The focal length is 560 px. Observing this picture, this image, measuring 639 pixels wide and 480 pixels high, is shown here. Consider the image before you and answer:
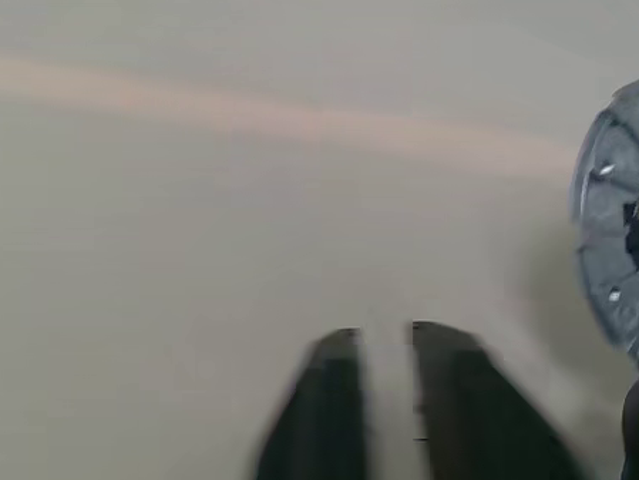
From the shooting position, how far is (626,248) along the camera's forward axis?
136 millimetres

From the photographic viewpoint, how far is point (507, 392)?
0.074m

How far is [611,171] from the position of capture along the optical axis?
0.136 m

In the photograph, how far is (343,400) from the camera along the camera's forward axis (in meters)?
0.074

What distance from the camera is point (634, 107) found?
13.8 centimetres

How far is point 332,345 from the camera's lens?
0.291 feet

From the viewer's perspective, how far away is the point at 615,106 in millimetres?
139

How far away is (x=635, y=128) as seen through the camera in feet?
0.450

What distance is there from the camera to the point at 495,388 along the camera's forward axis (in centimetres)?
7.5
